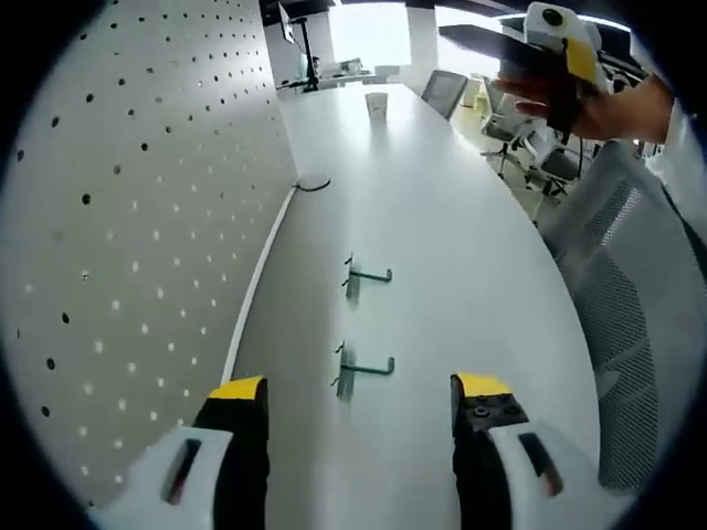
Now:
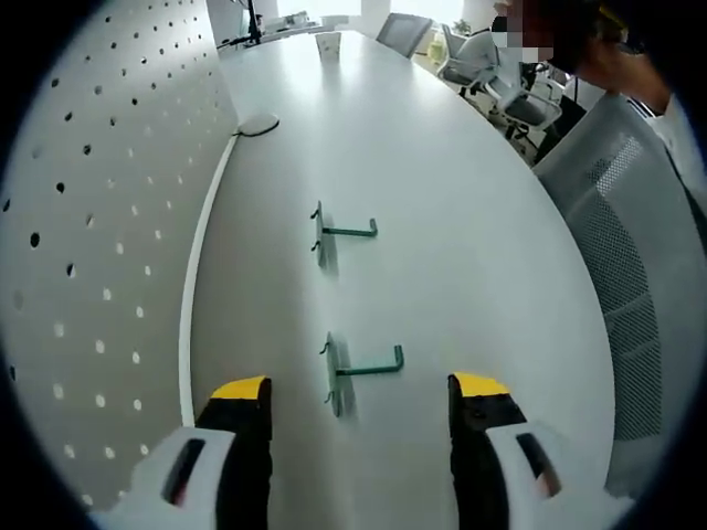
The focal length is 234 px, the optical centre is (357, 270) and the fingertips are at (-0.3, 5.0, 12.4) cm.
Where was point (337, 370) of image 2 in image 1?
[342, 365]
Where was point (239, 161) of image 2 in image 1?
[295, 212]
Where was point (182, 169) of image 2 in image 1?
[236, 208]
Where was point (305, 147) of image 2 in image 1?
[350, 203]
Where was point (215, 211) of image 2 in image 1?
[272, 252]
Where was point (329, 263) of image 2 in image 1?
[354, 296]
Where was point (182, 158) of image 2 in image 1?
[236, 197]
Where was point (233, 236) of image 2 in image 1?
[285, 269]
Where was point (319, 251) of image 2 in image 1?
[347, 287]
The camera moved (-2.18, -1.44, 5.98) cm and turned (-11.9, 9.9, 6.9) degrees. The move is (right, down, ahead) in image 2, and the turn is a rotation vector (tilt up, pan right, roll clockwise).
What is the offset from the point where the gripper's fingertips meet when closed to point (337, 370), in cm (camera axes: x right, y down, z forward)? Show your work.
Match in image 1: (342, 365)
Lens distortion: small
Without the rotation = (342, 365) rotated by (11.9, -9.9, -6.9) degrees = (311, 317)
Shift in y = 317 - 370 = -53 px
Pixels from centre = 317 - 270 = 47 px
Depth = (focal length × move down - pixels from centre × move ahead) / shift = (234 × (-1.44) - 47 × 5.98) / (-53) = (-336.96 - 281.06) / (-53) = -618.02 / (-53) = 11.7 cm
Right of the camera ≈ -1.1 cm
Down from the camera ≈ 5.4 cm
Offset = (right, down, depth) - fingertips = (-1.1, 5.4, 11.7) - (-0.3, 5.0, 12.4) = (-0.8, 0.4, -0.7) cm
Is that point where the fingertips would close? yes
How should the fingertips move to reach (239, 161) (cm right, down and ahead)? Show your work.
Match in image 1: (295, 212)
Lens distortion: too large to triangulate
Estimated depth ≈ 20.9 cm
Right of the camera ≈ -12.7 cm
Down from the camera ≈ -11.7 cm
Offset = (right, down, depth) - fingertips = (-12.7, -11.7, 20.9) - (-0.3, 5.0, 12.4) = (-12.4, -16.7, 8.5) cm
Is that point where the fingertips would close? no
